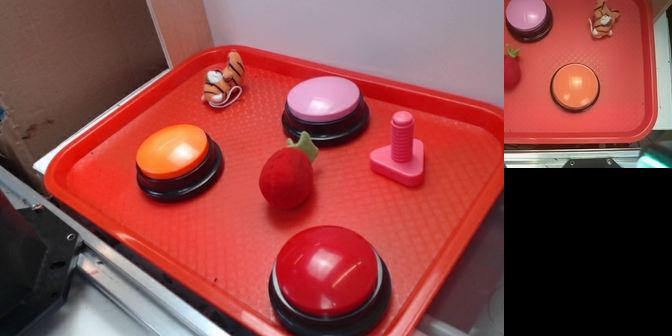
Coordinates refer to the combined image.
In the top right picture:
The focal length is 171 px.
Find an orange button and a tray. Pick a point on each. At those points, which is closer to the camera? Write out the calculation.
Orange button: pixel (574, 86), depth ≈ 27.5 cm
Tray: pixel (636, 61), depth ≈ 31.9 cm
Comparison: 27.5 < 31.9
Closer to the camera: orange button
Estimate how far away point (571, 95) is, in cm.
27.4
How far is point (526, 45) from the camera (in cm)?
31.0
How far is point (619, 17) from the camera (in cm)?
32.2
